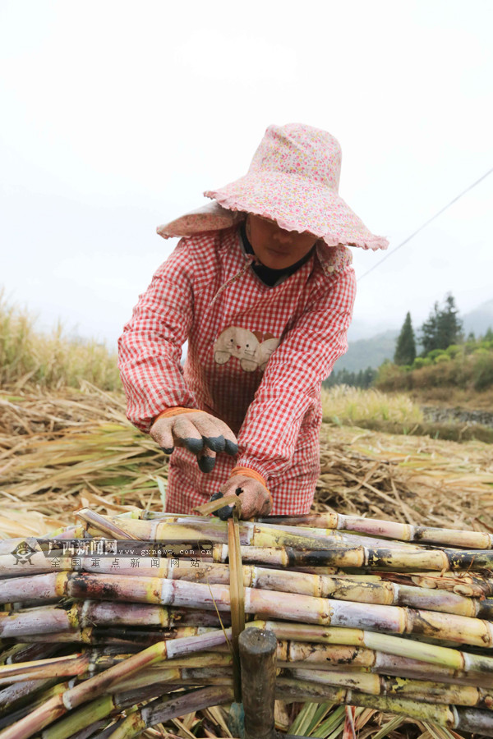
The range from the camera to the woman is 1303 mm.
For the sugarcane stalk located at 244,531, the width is 31 mm.
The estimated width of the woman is 438 mm.
